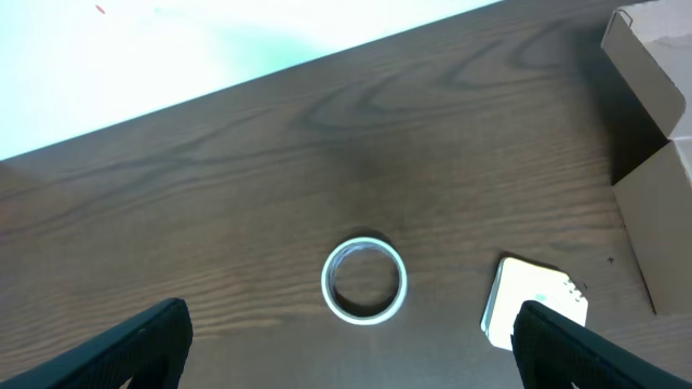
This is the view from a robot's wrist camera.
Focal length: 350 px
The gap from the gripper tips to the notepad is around 31 cm.
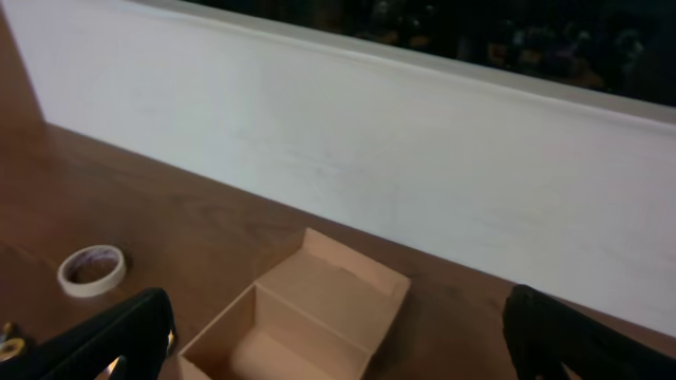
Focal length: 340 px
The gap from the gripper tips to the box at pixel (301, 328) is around 42 cm.
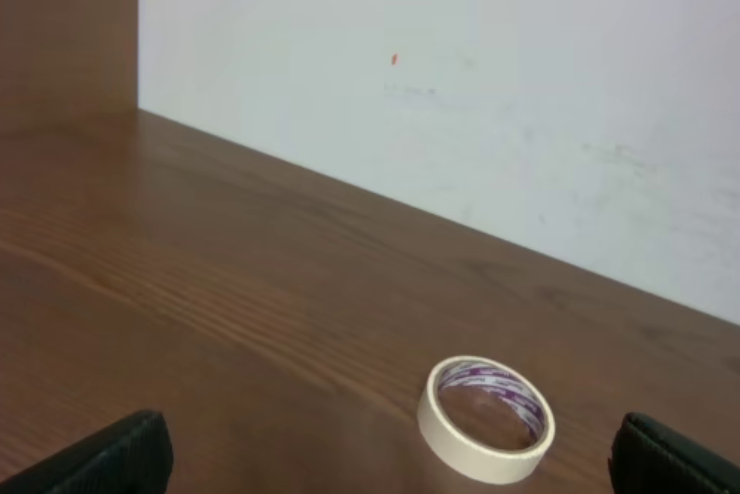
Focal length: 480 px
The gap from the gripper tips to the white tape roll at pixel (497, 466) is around 23 cm.
